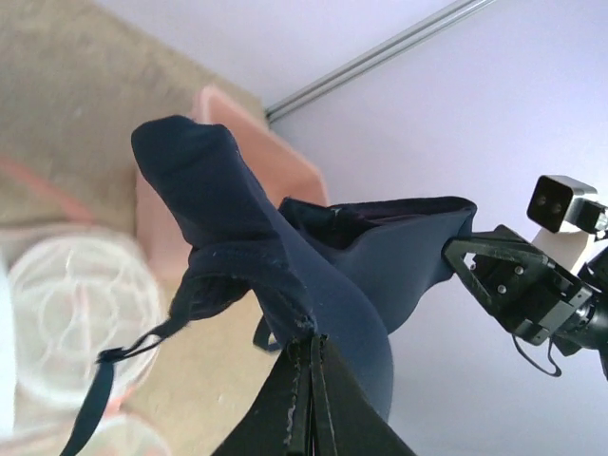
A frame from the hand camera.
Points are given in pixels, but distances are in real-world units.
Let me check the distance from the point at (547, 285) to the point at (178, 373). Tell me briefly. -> They're about 15.2 inches apart.
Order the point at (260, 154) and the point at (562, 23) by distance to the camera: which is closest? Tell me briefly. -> The point at (260, 154) is nearer.
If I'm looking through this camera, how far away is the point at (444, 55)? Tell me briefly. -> The point at (444, 55) sits about 30.6 inches away.
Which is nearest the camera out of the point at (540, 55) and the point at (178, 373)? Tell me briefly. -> That would be the point at (178, 373).
